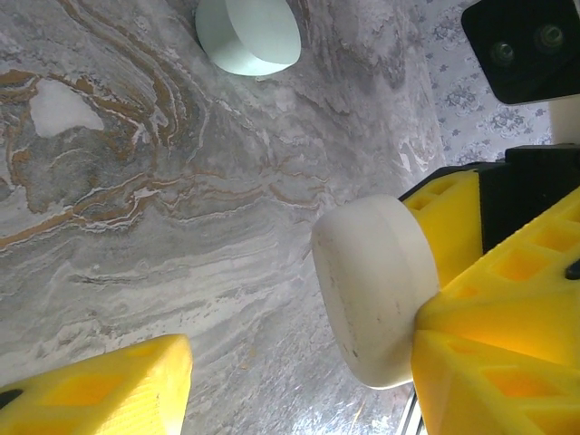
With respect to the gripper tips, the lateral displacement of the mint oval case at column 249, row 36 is 2.3cm left.
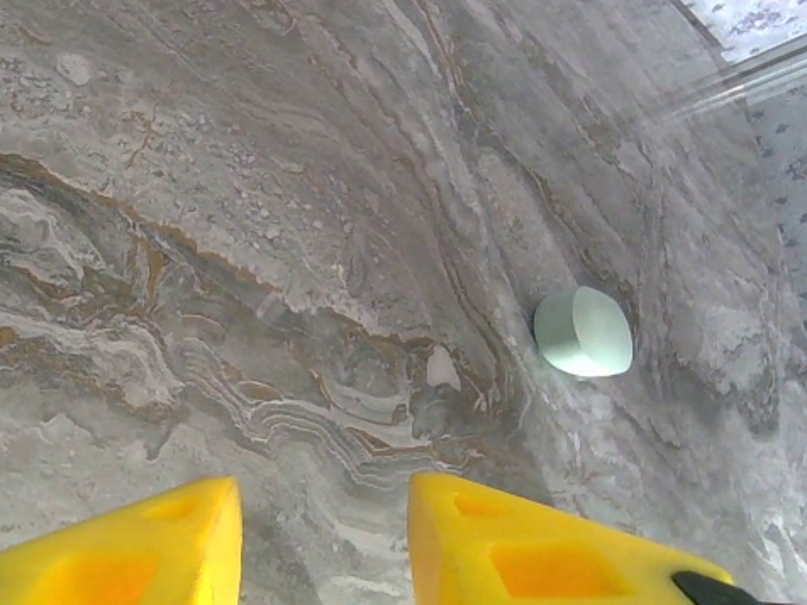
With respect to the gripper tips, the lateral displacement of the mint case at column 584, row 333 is 12.5cm right.
